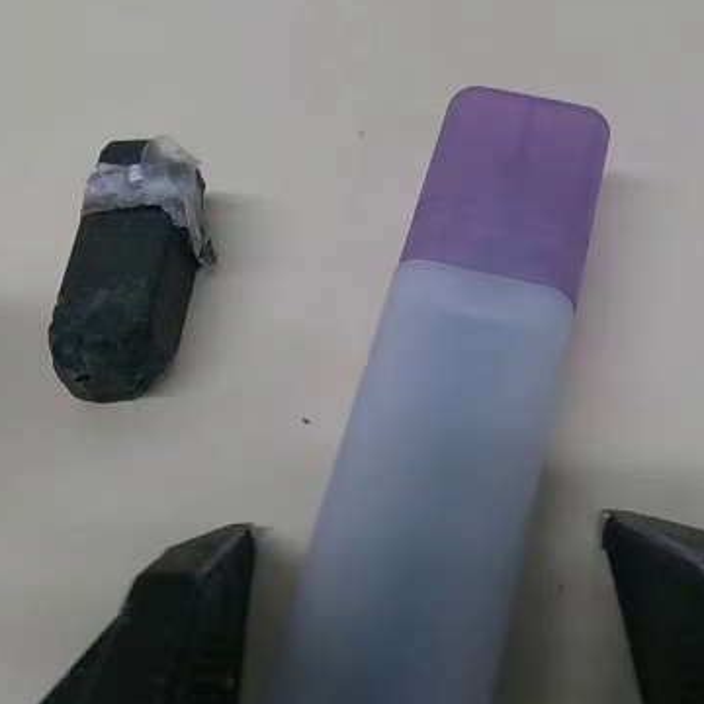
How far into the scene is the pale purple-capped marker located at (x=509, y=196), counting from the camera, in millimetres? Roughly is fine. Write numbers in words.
One hundred nine millimetres

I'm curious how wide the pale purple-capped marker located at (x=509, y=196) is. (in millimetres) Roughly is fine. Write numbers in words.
Twenty-five millimetres

